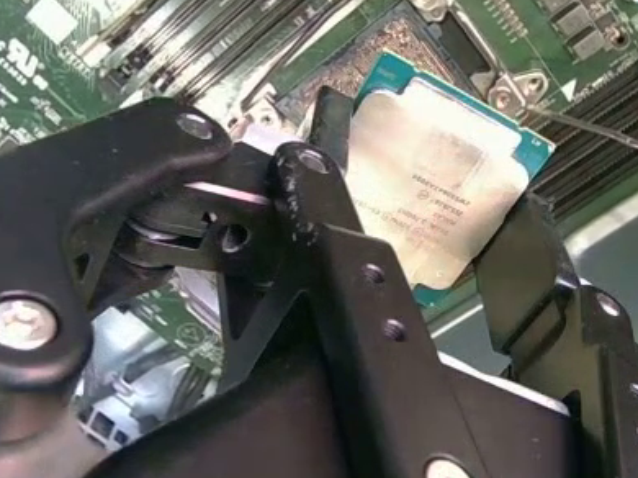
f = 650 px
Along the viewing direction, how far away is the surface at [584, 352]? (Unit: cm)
10.0cm
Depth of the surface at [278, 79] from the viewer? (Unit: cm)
23.0cm
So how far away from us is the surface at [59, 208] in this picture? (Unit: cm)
7.8cm
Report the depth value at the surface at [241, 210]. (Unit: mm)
105mm
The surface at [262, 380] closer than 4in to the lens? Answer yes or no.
yes
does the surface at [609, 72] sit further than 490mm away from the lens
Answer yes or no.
no
